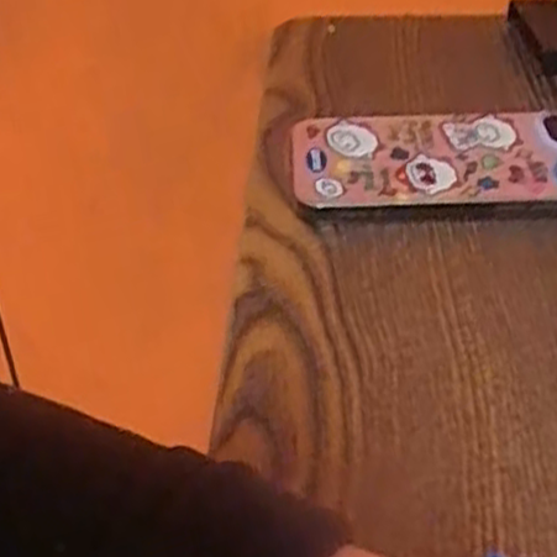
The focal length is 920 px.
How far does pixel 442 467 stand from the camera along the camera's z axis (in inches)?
10.46

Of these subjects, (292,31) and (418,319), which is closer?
(418,319)

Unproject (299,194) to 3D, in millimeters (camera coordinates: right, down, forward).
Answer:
(8, -31, 345)

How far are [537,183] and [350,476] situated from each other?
14.8 cm

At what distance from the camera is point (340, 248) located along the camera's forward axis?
339 mm

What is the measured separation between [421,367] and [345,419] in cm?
3.3

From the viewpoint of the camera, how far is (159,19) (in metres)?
0.460

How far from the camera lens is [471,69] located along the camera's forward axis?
43.0 cm

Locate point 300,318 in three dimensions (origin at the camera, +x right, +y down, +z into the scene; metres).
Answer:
(0.007, 0.013, 0.309)

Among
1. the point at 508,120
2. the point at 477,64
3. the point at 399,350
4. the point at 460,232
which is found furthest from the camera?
the point at 477,64

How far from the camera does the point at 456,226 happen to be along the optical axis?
348 mm

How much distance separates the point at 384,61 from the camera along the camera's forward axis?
1.426 ft

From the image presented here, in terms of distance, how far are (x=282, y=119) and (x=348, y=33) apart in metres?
0.077

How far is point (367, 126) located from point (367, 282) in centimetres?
8.3

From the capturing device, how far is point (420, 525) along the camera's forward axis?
25.3 cm

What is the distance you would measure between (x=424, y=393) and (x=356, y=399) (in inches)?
0.84

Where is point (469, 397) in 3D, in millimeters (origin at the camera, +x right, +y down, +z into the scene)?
(59, 37, 285)

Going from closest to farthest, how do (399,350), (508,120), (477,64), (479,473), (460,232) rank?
(479,473)
(399,350)
(460,232)
(508,120)
(477,64)

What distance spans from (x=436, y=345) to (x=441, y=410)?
2.8cm

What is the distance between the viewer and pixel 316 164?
1.173 feet

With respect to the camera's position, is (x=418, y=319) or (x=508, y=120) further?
(x=508, y=120)

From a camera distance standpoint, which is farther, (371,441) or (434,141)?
(434,141)

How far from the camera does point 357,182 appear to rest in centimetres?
35.2
